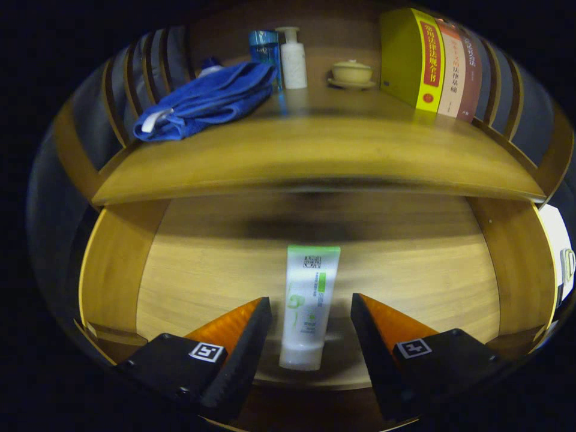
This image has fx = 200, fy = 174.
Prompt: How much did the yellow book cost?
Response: The photo doesn't show what the book cost, so I can't tell.

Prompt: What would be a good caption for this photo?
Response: A robot gripper reaches toward an upright tube in a wooden shelf unit.

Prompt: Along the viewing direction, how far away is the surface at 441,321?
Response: 10.5 centimetres

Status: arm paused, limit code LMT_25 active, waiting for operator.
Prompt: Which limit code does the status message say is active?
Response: LMT_25

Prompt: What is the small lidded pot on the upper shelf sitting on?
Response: It is sitting on a small saucer.

